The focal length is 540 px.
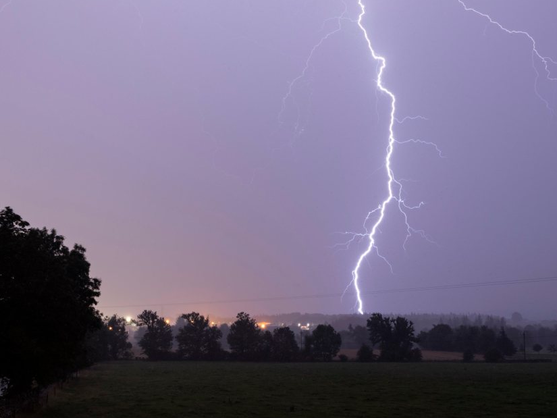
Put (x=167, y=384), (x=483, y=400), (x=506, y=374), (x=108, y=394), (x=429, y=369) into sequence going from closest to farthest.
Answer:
(x=483, y=400), (x=108, y=394), (x=167, y=384), (x=506, y=374), (x=429, y=369)

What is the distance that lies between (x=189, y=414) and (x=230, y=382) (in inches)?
946

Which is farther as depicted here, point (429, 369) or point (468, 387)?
point (429, 369)

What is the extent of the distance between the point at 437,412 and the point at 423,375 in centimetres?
3393

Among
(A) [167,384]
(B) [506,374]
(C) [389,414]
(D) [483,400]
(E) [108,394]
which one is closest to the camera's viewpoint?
(C) [389,414]

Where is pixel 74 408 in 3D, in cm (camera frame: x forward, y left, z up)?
(3226, 1239, -1214)

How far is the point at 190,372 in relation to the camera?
72.4m

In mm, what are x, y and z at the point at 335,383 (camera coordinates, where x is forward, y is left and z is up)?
(50545, -5339, -16443)

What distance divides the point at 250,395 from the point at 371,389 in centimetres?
1045

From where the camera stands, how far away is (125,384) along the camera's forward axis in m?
52.4

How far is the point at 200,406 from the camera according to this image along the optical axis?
108 feet

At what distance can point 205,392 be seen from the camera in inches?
1674

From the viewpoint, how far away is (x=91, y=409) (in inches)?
1256

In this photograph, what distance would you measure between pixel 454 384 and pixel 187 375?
106 ft

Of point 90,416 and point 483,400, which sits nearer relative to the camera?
point 90,416

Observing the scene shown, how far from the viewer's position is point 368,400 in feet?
116

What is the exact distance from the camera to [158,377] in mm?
61947

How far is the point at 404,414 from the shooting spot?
28437 millimetres

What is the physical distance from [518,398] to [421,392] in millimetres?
6818

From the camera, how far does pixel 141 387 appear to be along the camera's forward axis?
4753 centimetres

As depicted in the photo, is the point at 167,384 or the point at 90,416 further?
the point at 167,384

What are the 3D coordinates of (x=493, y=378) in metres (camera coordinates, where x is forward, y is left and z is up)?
(54.54, -21.80, -17.17)

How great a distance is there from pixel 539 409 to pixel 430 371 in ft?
137
